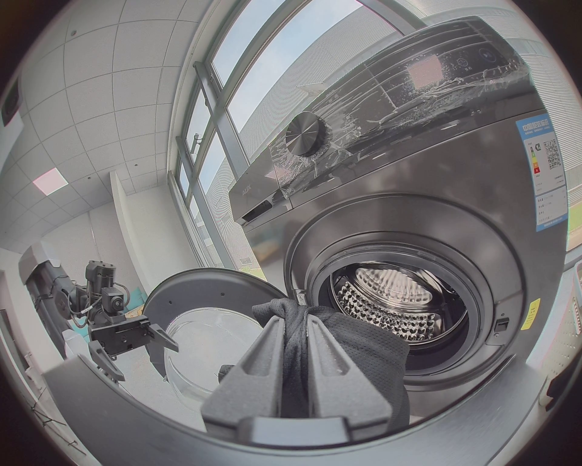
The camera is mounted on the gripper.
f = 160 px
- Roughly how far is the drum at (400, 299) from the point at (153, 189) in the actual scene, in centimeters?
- 471.7 centimeters.
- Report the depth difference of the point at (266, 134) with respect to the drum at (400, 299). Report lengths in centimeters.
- 65.5 centimeters.
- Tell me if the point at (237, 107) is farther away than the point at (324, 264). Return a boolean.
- True
